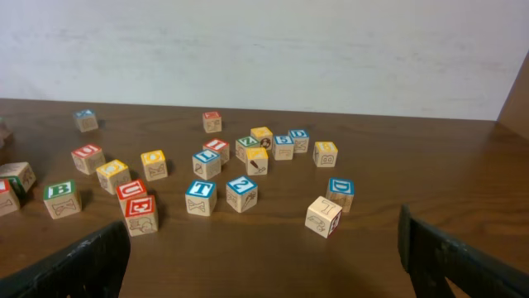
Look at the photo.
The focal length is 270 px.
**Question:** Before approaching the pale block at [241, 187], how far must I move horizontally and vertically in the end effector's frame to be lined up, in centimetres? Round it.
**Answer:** The alignment correction needed for the pale block at [241, 187] in the tool frame is 3 centimetres left and 11 centimetres down.

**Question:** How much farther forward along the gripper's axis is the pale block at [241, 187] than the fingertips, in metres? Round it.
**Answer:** 0.21 metres from the fingertips.

